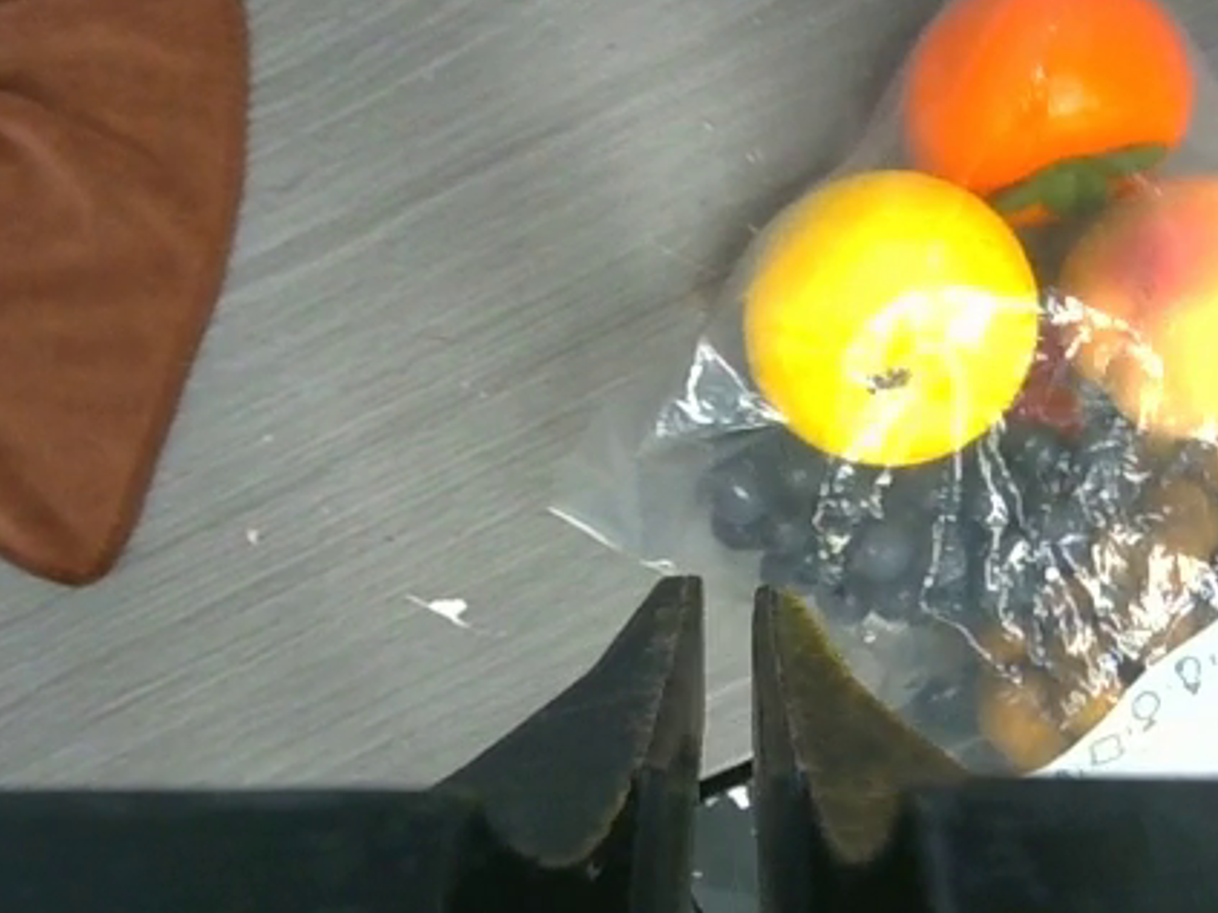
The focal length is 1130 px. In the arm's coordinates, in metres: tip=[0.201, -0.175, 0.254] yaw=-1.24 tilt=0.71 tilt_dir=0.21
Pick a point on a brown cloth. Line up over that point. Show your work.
Brown cloth: at (30, 7)
Where the gripper would land: (659, 395)
Error right in the image: about -0.185 m
Error up in the image: about 0.116 m
Image right, in the arm's axes = (cos(yaw), sin(yaw)) = (cos(-1.24), sin(-1.24)) = (0.325, -0.946)
Image up, in the arm's axes = (-sin(yaw), cos(yaw)) = (0.946, 0.325)
Move = error right * image right + error up * image up = -0.185 * (0.325, -0.946) + 0.116 * (0.946, 0.325) = (0.050, 0.213) m
New position = tip + move = (0.201, -0.175) + (0.050, 0.213) = (0.251, 0.038) m
Length of the move = sqrt(0.050^2 + 0.213^2) = 0.219 m
Lined up to begin with (within 0.02 m)? 0.219 >= 0.02, so no
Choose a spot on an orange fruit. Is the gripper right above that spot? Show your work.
Orange fruit: at (894, 295)
Where the gripper would land: (659, 395)
Error right in the image: about 0.057 m
Error up in the image: about 0.036 m
Image right, in the arm's axes = (cos(yaw), sin(yaw)) = (cos(-1.24), sin(-1.24)) = (0.325, -0.946)
Image up, in the arm's axes = (-sin(yaw), cos(yaw)) = (0.946, 0.325)
Move = error right * image right + error up * image up = 0.057 * (0.325, -0.946) + 0.036 * (0.946, 0.325) = (0.053, -0.042) m
New position = tip + move = (0.201, -0.175) + (0.053, -0.042) = (0.254, -0.217) m
Length of the move = sqrt(0.053^2 + (-0.042)^2) = 0.068 m
Lined up (within 0.02 m)? 0.068 >= 0.02, so no
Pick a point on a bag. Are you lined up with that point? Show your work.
Bag: at (1046, 398)
Where the gripper would land: (659, 395)
Error right in the image: about 0.104 m
Error up in the image: about 0.009 m
Image right, in the arm's axes = (cos(yaw), sin(yaw)) = (cos(-1.24), sin(-1.24)) = (0.325, -0.946)
Image up, in the arm's axes = (-sin(yaw), cos(yaw)) = (0.946, 0.325)
Move = error right * image right + error up * image up = 0.104 * (0.325, -0.946) + 0.009 * (0.946, 0.325) = (0.042, -0.095) m
New position = tip + move = (0.201, -0.175) + (0.042, -0.095) = (0.243, -0.270) m
Length of the move = sqrt(0.042^2 + (-0.095)^2) = 0.104 m
Lined up (within 0.02 m)? 0.104 >= 0.02, so no
